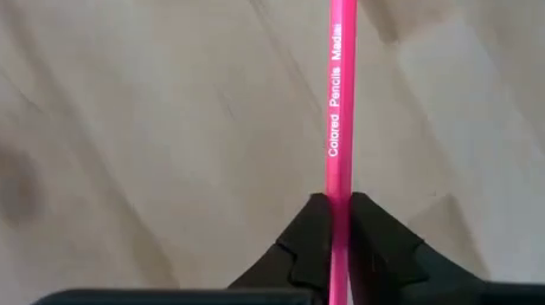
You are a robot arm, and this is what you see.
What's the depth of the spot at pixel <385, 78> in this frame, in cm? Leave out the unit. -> 16.1
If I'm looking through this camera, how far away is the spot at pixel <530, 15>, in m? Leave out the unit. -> 0.169
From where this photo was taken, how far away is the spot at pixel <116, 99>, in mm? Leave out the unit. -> 153
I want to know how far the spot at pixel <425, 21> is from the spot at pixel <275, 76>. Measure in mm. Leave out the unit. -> 73
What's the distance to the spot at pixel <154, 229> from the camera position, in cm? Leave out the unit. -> 14.9
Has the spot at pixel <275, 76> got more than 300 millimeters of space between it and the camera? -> no
